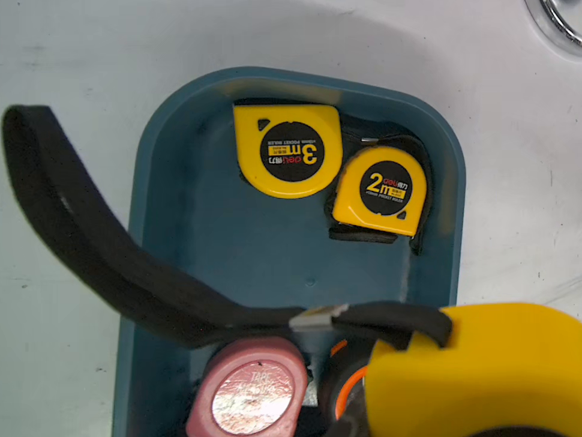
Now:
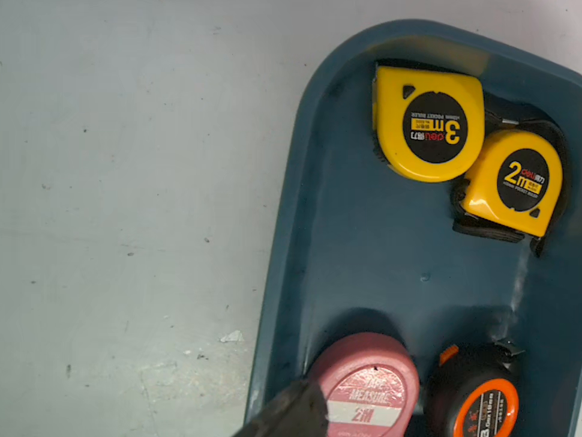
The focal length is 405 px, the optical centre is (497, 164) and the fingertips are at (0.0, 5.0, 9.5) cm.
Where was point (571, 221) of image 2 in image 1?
[436, 220]
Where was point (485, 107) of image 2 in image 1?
[343, 130]
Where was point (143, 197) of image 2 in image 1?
[31, 237]
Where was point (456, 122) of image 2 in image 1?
[313, 145]
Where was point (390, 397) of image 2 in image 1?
[278, 388]
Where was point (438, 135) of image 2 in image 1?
[296, 158]
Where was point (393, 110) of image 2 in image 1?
[250, 141]
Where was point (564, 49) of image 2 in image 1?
[428, 71]
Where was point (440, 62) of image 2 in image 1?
[293, 96]
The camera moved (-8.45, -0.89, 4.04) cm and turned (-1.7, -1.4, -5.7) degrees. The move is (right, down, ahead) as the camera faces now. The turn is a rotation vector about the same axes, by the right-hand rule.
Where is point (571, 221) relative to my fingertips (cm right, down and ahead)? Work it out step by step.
In image 1: (436, 220)
Lens distortion: small
Without the rotation = (436, 220) rotated by (1.7, 1.4, 5.7) degrees = (442, 202)
Shift in x = 442 - 571 = -129 px
Pixels from centre = 442 - 497 = -55 px
Depth = (focal length * move right - pixels from centre * move ahead) / shift = (405 * (-8.45) - (-55) * 4.04) / (-129) = (-3422.25 - (-222.2)) / (-129) = -3200.05 / (-129) = 24.8 cm
Right of the camera ≈ 4.5 cm
Down from the camera ≈ 3.3 cm
Offset = (right, down, depth) - fingertips = (4.5, 3.3, 24.8) - (0.0, 5.0, 9.5) = (4.5, -1.7, 15.3) cm
Between the fingers? no
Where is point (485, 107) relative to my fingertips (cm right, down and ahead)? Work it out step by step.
In image 1: (343, 130)
Lens distortion: small
Without the rotation = (343, 130) rotated by (1.7, 1.4, 5.7) degrees = (358, 104)
Shift in x = 358 - 485 = -127 px
Pixels from centre = 358 - 497 = -139 px
Depth = (focal length * move right - pixels from centre * move ahead) / shift = (405 * (-8.45) - (-139) * 4.04) / (-127) = (-3422.25 - (-561.56)) / (-127) = -2860.69 / (-127) = 22.5 cm
Right of the camera ≈ -0.7 cm
Down from the camera ≈ -3.0 cm
Offset = (right, down, depth) - fingertips = (-0.7, -3.0, 22.5) - (0.0, 5.0, 9.5) = (-0.7, -8.0, 13.0) cm
Between the fingers? no
